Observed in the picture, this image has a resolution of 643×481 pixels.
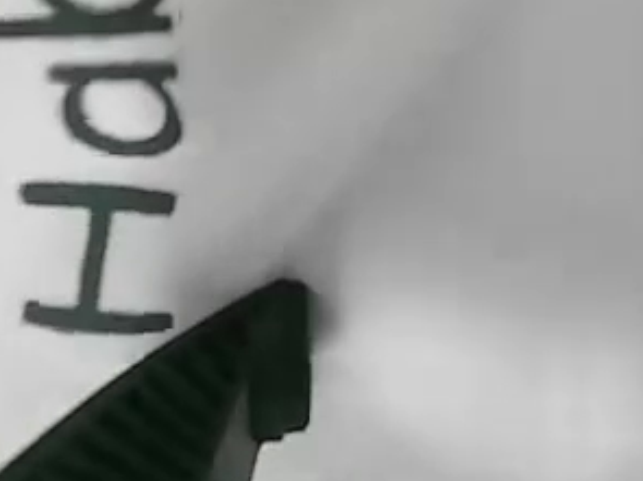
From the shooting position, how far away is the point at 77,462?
12.0 centimetres

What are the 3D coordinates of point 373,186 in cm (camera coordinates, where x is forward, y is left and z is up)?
(13.9, -0.7, 0.8)

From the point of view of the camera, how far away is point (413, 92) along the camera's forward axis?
0.433 ft

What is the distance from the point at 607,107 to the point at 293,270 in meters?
0.051

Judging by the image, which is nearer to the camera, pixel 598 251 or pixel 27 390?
pixel 598 251

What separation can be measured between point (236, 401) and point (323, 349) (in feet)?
0.064

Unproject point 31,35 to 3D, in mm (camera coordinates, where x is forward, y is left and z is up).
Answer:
(117, 34, 24)

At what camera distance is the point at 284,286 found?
14.7 centimetres

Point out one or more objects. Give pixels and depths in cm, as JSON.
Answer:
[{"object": "white shirt", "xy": [528, 179], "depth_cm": 13.5}]

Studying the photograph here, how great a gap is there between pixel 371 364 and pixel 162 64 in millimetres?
59

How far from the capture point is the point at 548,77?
0.420 feet

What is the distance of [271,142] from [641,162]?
0.168 ft

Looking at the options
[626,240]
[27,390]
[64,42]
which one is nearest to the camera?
[64,42]

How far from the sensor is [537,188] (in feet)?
0.443

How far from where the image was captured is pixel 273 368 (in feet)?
0.470

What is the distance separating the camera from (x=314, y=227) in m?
0.143

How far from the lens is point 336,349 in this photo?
0.491 ft

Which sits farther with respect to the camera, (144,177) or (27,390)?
(27,390)
